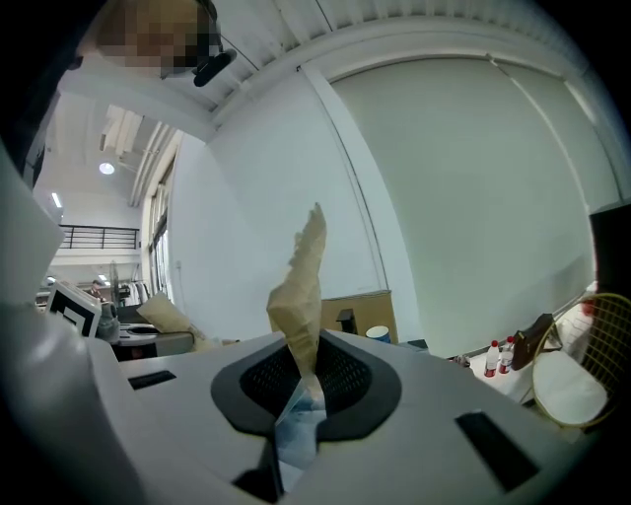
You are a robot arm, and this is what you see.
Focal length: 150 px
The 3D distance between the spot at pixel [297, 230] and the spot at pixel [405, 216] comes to 493 millimetres.
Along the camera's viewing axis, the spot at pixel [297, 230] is 705 millimetres out.
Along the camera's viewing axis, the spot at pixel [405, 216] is 570 millimetres out.
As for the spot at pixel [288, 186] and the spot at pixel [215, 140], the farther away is the spot at pixel [215, 140].
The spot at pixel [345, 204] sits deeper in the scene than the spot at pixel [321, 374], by 528 millimetres.
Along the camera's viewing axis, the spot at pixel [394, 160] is 578 millimetres out.
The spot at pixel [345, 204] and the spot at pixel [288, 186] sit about 324 millimetres from each other.
